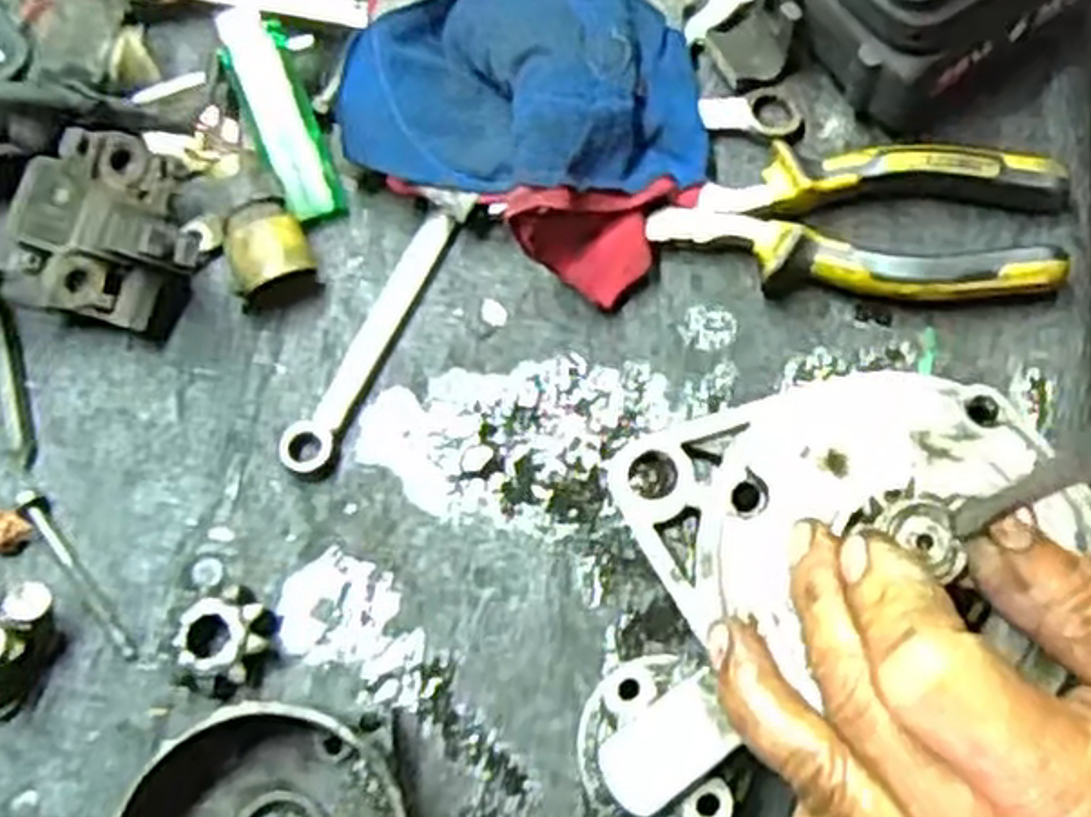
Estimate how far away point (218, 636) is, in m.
0.381
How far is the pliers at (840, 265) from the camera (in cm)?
44.0
